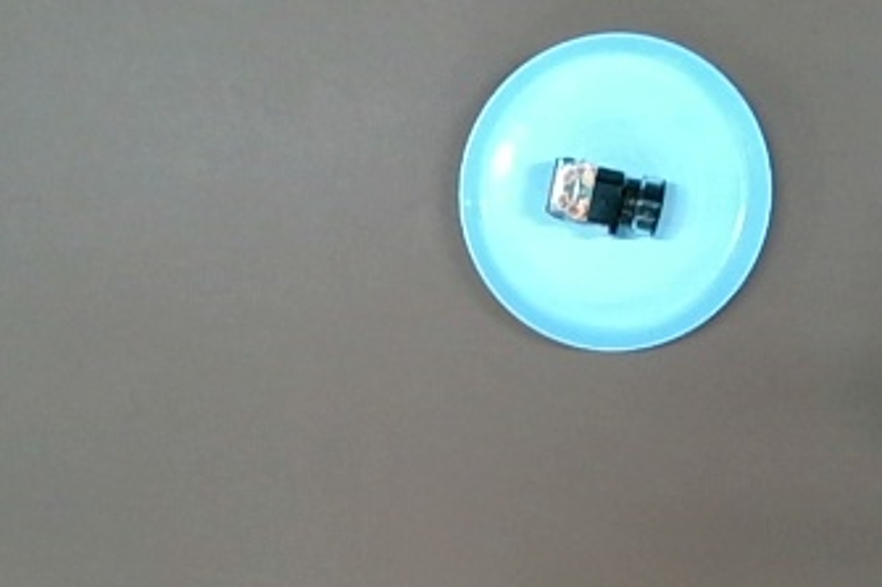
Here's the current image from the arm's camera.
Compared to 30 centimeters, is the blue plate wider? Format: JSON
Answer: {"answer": false}
